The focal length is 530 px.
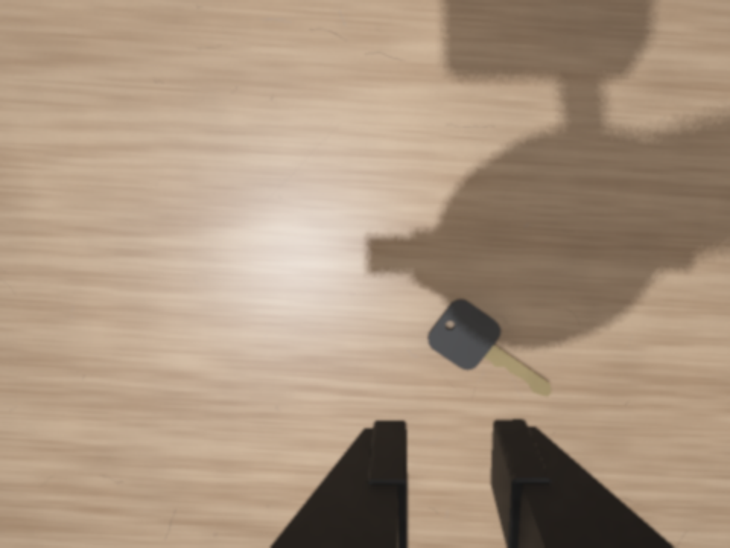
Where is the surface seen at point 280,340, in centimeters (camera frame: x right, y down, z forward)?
(-3.5, 2.8, 22.5)

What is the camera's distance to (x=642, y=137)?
0.199 m

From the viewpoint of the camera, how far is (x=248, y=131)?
20.8 cm

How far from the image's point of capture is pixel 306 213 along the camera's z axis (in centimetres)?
21.3

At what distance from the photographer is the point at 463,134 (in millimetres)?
203

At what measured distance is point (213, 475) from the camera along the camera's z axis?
24.0cm

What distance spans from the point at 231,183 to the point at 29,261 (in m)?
0.089

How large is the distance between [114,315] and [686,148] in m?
0.240

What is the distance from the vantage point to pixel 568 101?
7.81 inches

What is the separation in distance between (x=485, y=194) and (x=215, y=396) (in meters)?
0.142

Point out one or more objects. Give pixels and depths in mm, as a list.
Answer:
- key (478, 343): 217 mm

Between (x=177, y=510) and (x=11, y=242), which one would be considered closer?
(x=11, y=242)

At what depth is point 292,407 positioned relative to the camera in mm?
231

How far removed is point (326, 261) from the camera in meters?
0.217

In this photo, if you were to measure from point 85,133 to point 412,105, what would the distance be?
126 millimetres

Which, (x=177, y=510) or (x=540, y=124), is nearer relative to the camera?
(x=540, y=124)

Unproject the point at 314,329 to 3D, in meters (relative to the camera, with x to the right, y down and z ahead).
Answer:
(-0.021, 0.023, 0.223)
